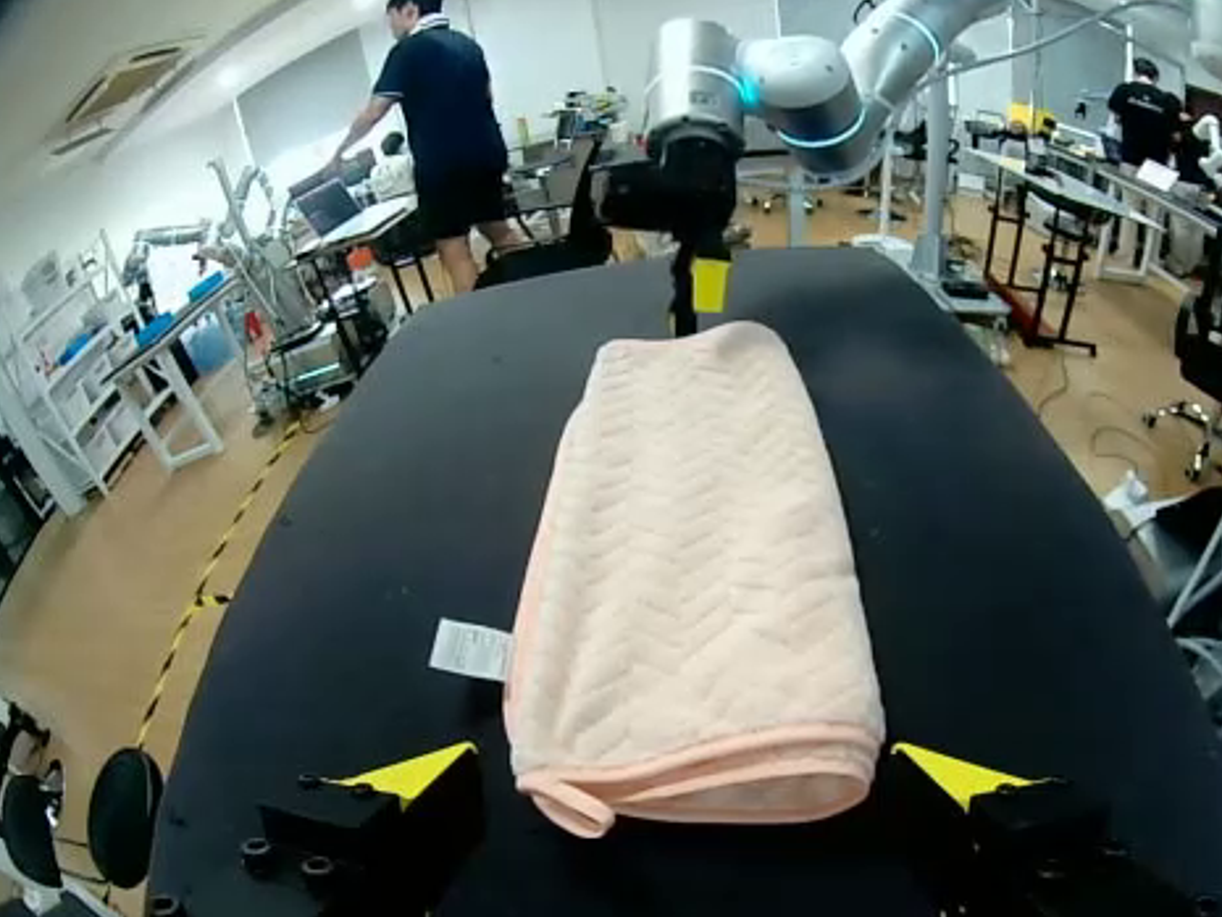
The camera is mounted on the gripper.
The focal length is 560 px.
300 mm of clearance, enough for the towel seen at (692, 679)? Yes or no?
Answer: Yes
